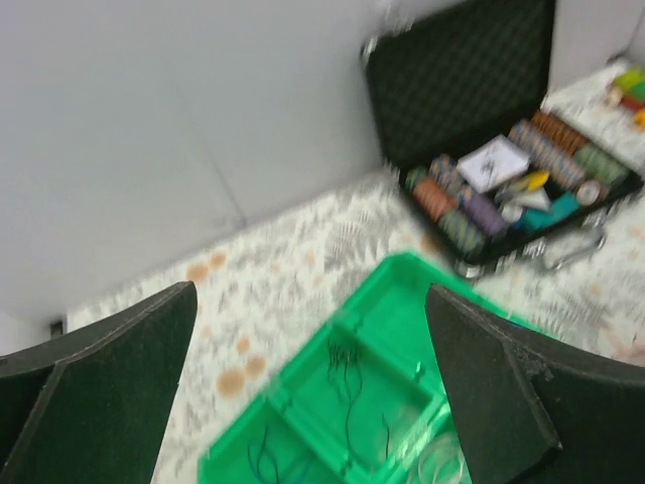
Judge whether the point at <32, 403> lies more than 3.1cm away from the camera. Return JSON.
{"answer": true}
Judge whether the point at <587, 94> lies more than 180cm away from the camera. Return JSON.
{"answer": false}
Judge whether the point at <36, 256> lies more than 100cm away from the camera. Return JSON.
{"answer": false}
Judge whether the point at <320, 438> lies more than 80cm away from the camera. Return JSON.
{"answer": false}
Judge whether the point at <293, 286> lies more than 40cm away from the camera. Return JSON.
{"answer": true}
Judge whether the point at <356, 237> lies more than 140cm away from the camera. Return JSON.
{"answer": false}
